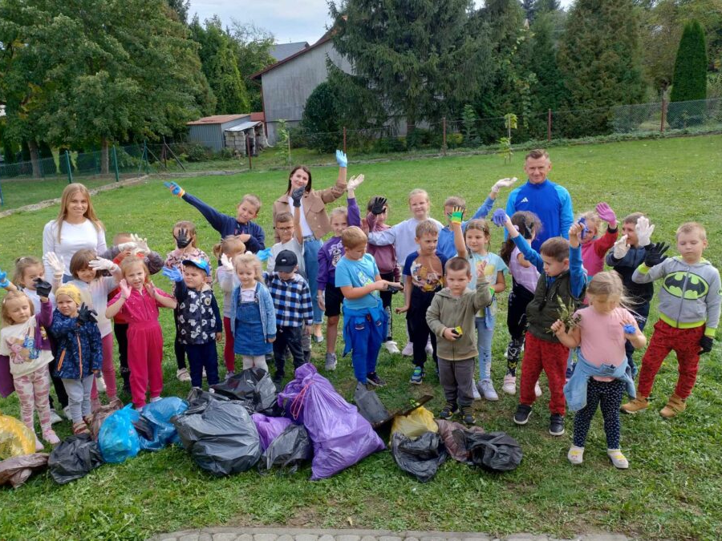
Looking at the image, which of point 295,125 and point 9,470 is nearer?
point 9,470

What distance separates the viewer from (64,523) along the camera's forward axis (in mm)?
3479

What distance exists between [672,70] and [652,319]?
31.4 m

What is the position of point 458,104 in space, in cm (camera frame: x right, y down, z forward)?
(458, -784, 2643)

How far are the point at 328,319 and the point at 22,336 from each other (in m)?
2.73

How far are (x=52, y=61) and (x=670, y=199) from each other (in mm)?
25738

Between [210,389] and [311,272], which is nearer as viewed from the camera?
[210,389]

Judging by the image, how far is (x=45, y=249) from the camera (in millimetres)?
4951

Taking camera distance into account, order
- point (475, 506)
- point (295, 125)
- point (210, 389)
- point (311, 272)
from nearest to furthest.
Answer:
point (475, 506) < point (210, 389) < point (311, 272) < point (295, 125)

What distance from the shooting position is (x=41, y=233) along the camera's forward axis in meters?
13.6

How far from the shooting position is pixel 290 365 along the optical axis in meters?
5.91

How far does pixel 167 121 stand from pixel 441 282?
29.6 metres

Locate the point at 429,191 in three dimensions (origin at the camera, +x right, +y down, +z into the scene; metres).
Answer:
(1.83, -2.11, 14.98)

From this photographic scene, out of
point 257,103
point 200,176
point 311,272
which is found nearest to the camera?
point 311,272

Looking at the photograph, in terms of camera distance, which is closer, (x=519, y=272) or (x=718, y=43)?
(x=519, y=272)

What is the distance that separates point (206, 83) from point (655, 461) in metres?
36.8

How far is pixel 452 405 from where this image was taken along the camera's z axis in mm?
4712

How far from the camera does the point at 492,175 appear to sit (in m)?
16.9

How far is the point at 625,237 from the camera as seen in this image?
15.5 ft

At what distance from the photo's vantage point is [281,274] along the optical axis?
5.20 meters

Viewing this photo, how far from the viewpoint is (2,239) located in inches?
515

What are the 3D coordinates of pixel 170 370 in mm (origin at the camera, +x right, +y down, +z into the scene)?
(-2035, 1070, 5820)

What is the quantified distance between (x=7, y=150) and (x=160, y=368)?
32756 millimetres
